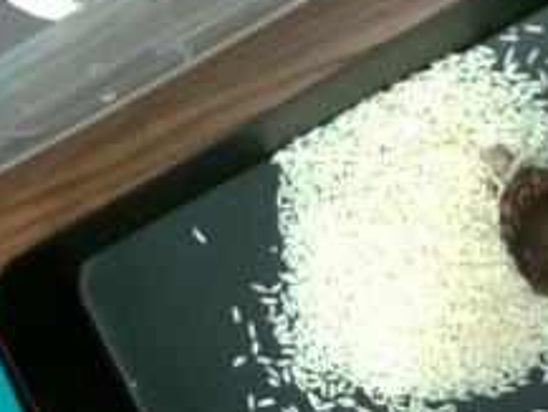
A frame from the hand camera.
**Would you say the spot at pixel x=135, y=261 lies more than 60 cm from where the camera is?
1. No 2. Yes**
1.

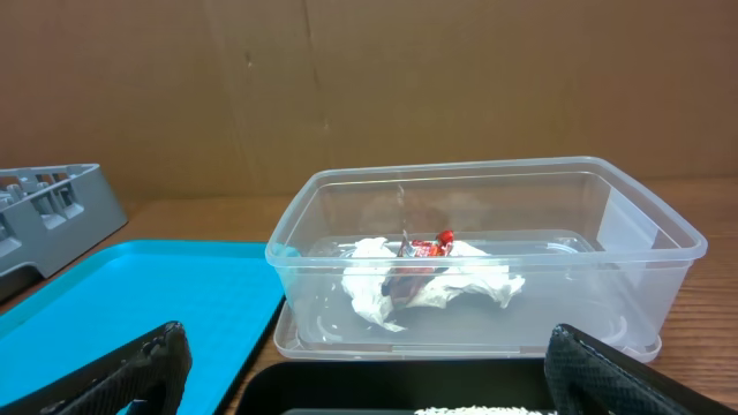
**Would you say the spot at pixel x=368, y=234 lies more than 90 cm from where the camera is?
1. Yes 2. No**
2.

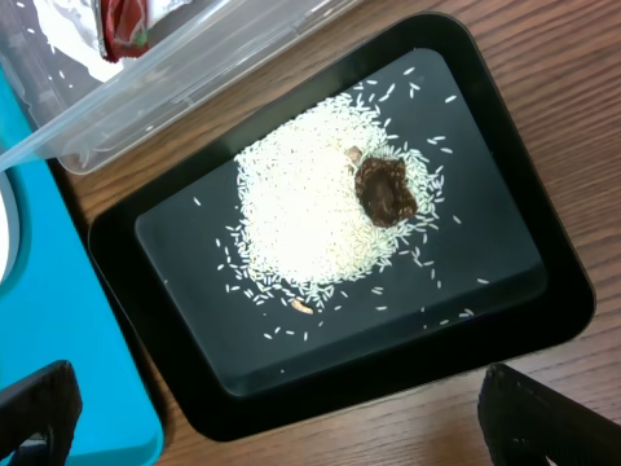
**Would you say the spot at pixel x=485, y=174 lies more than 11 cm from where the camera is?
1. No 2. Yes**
2.

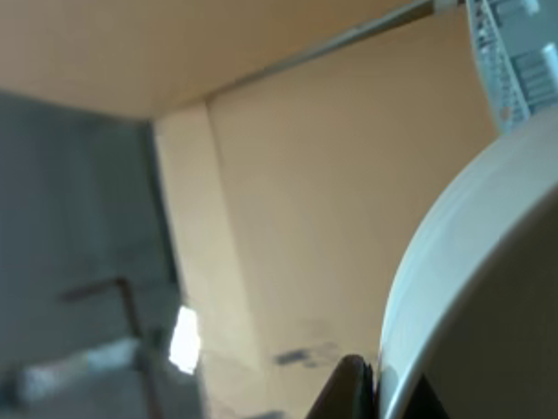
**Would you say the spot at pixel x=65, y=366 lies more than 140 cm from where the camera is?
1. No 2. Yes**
2.

